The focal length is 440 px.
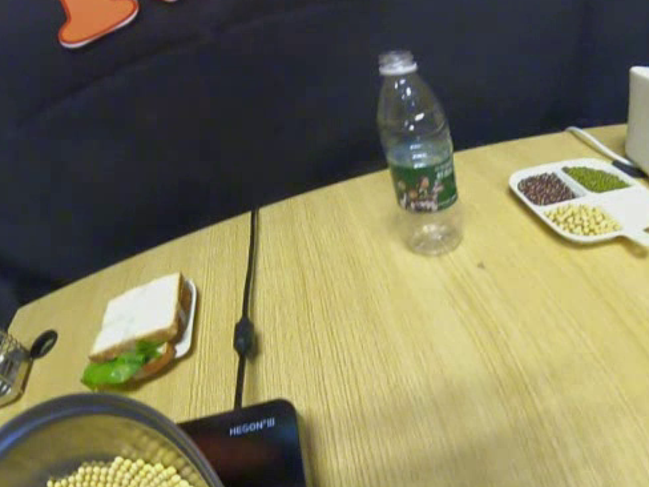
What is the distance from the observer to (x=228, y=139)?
588 mm

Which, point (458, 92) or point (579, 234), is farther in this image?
point (458, 92)

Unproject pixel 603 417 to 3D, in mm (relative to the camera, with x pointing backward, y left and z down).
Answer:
(-226, -198, 123)

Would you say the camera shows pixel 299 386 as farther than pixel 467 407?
Yes

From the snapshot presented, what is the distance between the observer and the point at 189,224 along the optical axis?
65.8 cm

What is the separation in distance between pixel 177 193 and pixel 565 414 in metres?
0.59

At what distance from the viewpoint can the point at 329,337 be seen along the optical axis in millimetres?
366

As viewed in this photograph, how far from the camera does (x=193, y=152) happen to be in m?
0.59

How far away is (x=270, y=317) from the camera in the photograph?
0.41m

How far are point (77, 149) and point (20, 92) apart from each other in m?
0.15

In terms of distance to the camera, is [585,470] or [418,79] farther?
[418,79]

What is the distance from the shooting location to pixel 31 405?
1.222 feet

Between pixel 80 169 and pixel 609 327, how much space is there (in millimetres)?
691

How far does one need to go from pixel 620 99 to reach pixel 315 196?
23.91 inches

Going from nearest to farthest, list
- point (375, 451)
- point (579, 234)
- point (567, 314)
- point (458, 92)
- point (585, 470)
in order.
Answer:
point (585, 470) < point (375, 451) < point (567, 314) < point (579, 234) < point (458, 92)

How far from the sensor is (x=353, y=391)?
30.8 centimetres

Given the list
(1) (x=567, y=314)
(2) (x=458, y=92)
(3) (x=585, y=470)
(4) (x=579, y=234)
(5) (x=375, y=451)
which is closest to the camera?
(3) (x=585, y=470)

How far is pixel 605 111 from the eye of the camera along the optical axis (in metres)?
0.62

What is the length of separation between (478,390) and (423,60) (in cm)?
50.7

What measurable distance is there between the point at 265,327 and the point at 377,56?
44.1cm

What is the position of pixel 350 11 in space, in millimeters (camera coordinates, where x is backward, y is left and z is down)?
(-499, -37, -364)

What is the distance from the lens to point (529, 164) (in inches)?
20.51

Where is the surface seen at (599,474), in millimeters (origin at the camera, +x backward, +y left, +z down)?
(-192, -181, 153)
